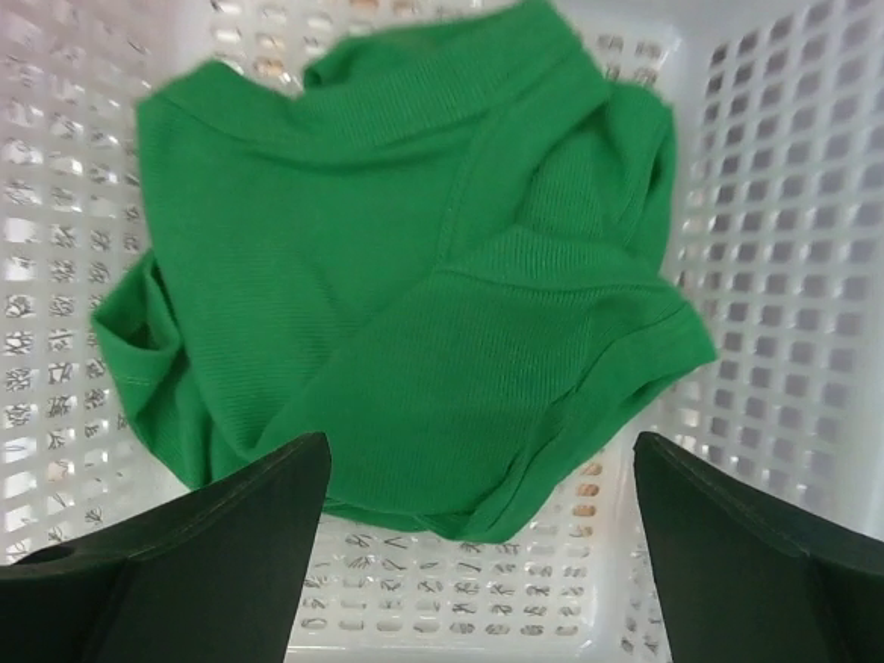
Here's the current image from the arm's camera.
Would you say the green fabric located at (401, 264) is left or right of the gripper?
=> Left
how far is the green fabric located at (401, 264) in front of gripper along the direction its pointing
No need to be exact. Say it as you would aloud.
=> Seven centimetres
